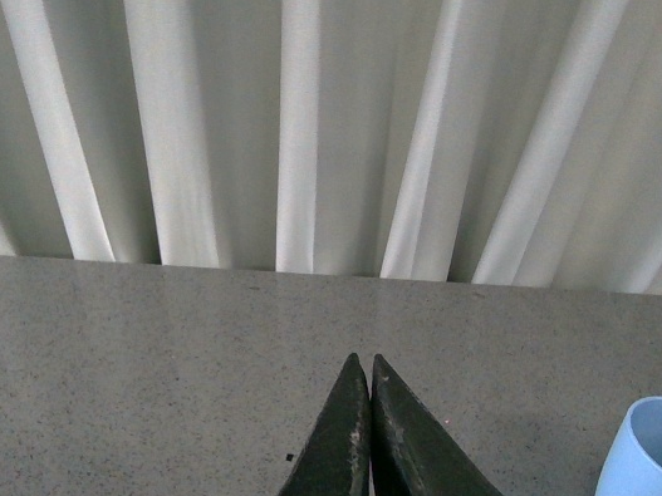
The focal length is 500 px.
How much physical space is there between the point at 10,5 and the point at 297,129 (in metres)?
0.30

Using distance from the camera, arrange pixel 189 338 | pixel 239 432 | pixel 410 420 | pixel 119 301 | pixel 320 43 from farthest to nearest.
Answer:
1. pixel 119 301
2. pixel 189 338
3. pixel 320 43
4. pixel 239 432
5. pixel 410 420

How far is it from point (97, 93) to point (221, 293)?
263 millimetres

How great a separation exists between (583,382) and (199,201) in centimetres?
46.1

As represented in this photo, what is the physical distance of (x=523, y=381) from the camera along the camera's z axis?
0.50 meters

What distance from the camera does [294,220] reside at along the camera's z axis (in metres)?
0.61

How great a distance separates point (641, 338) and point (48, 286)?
696 millimetres

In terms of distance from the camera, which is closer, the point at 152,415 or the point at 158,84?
the point at 152,415

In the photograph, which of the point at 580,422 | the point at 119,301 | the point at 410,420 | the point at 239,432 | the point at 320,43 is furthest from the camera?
the point at 119,301

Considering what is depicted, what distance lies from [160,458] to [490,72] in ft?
1.54

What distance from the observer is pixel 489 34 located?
1.575ft

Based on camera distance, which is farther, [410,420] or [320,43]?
[320,43]

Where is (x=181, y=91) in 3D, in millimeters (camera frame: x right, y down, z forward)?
(-156, -163, 522)

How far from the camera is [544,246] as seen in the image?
2.029 ft

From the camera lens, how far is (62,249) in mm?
679

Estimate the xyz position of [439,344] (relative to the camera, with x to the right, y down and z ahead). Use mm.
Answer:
(115, 104, 539)

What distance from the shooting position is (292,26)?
19.01 inches

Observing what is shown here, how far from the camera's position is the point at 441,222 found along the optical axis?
59.9cm

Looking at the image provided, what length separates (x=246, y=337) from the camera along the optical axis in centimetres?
53.3

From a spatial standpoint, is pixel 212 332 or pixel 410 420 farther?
pixel 212 332

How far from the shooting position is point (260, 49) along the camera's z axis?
534 millimetres

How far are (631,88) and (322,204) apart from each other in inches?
13.56

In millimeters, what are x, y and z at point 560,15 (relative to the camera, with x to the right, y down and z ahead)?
(224, -226, 503)
